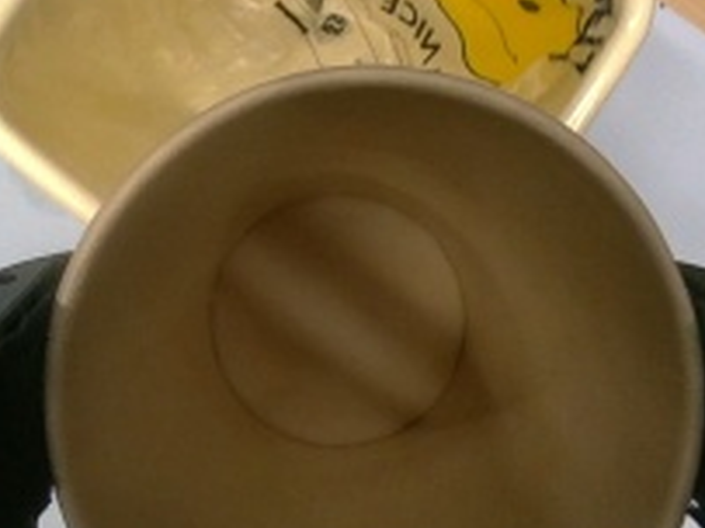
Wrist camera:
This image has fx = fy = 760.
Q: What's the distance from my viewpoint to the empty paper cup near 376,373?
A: 0.158 metres
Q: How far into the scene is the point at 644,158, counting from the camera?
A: 0.378 metres
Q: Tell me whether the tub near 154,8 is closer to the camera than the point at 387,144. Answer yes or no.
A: no
